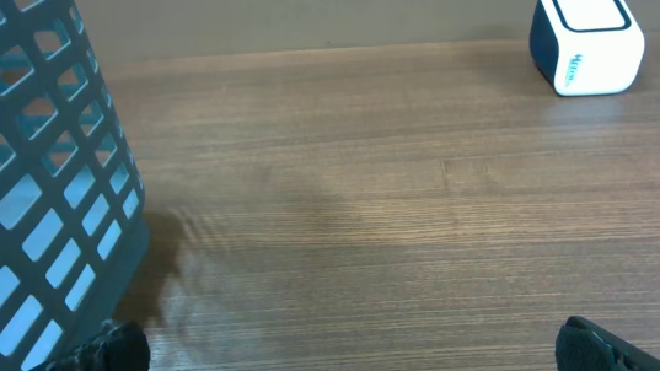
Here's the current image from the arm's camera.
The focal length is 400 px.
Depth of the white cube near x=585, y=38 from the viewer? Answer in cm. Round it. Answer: 40 centimetres or so.
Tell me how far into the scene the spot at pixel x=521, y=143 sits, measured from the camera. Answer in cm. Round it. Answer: It's roughly 38 centimetres from the lens.
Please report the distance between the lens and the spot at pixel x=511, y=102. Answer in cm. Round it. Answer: Around 43 centimetres.
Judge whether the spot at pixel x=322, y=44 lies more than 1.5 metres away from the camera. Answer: No
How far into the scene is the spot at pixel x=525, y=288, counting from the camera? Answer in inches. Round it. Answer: The camera is 10 inches from the spot at pixel x=525, y=288.
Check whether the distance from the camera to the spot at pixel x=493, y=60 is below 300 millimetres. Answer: No
